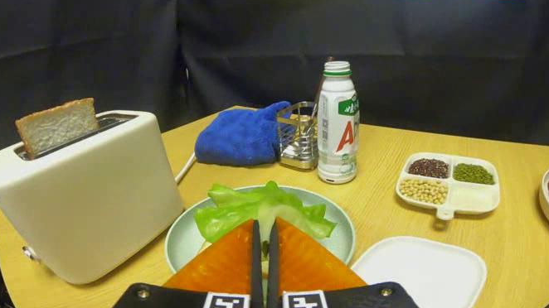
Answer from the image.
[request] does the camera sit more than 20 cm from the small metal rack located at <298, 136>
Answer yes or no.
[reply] Yes
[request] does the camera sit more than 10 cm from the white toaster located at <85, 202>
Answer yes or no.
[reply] Yes
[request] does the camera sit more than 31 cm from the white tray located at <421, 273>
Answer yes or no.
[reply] No
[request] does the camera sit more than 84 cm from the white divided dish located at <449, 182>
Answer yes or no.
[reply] No
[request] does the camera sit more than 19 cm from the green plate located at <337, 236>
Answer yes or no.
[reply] Yes
